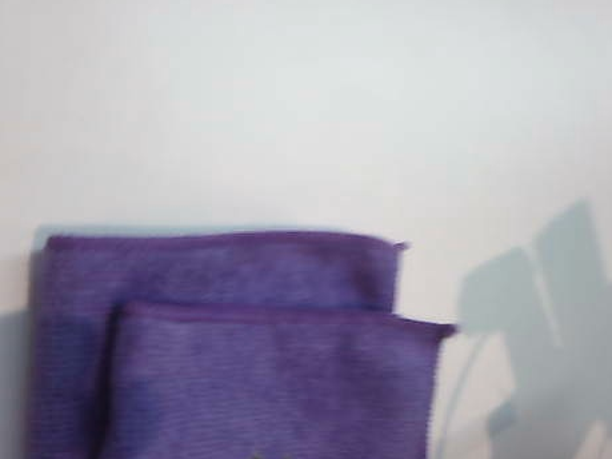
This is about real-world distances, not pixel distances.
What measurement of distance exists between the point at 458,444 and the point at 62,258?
21.2cm

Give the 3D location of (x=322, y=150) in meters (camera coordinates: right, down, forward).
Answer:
(0.007, -0.033, 0.251)

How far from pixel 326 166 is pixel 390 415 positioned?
10.4cm

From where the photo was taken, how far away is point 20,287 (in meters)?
0.181

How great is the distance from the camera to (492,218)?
0.320 m

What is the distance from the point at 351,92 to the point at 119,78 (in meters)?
0.101

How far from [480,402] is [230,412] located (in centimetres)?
15.6

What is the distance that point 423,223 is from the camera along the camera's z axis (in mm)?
286

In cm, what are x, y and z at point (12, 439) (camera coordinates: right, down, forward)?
(-8.4, 6.1, 17.8)

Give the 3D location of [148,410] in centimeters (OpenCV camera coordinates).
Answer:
(-4.5, 5.2, 17.4)

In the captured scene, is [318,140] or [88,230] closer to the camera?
[88,230]

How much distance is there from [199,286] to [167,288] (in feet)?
0.043

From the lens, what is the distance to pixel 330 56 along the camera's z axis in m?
0.255

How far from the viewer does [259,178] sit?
9.12 inches

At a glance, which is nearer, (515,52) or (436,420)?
(436,420)

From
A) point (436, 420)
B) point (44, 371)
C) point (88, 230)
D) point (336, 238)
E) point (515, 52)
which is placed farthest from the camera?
point (515, 52)

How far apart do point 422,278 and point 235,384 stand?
0.115m

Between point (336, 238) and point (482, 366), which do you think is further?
point (482, 366)

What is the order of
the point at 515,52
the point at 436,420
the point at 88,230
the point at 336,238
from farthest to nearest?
the point at 515,52 → the point at 436,420 → the point at 336,238 → the point at 88,230

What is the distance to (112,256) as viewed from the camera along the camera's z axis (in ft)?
0.572

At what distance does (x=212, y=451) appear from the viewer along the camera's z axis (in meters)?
0.197

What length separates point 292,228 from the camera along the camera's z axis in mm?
240

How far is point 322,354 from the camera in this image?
0.226 meters
